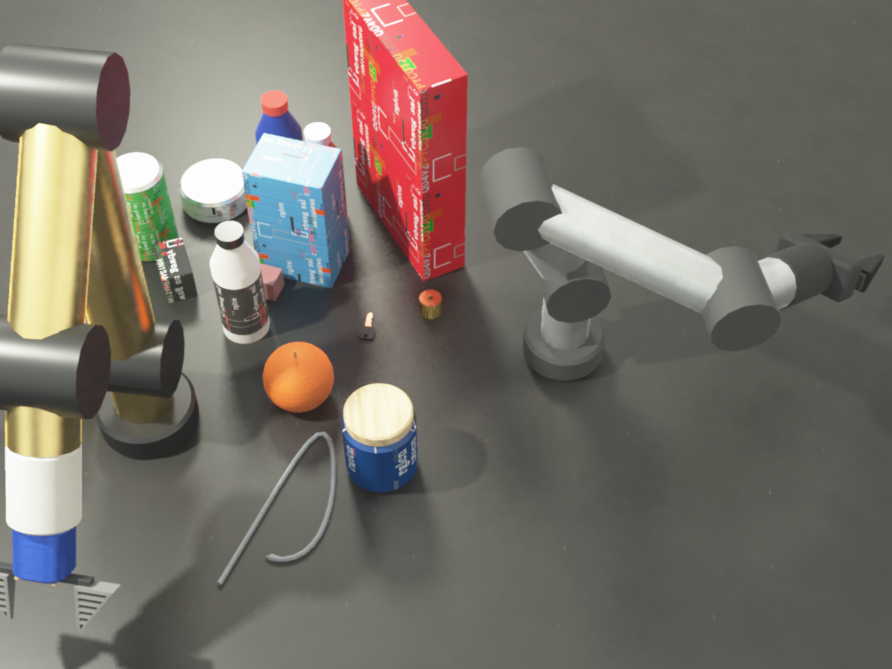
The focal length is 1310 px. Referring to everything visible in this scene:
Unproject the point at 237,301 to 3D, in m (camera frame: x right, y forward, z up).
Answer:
(-0.228, 1.436, 0.036)

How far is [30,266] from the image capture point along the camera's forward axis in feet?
3.524

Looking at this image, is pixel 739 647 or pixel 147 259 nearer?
pixel 739 647

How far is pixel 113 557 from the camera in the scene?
1.320 metres

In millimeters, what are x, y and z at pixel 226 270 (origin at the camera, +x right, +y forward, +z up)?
(-235, 1404, 69)

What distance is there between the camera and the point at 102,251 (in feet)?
3.899

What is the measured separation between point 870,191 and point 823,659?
0.654 m

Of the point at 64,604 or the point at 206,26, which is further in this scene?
the point at 206,26

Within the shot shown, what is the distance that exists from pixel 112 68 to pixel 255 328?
1.494 feet

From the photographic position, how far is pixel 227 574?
1303 mm

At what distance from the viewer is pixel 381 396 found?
1.324 meters

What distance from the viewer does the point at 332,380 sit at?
141.4 centimetres

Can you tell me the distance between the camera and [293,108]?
174.8 centimetres

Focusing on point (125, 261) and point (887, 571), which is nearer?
point (125, 261)

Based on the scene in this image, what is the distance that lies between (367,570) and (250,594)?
117 mm

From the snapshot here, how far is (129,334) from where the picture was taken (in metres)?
1.275

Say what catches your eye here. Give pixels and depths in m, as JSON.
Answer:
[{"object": "cube", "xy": [272, 281], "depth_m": 1.517}]

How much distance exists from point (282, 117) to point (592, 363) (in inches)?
17.92
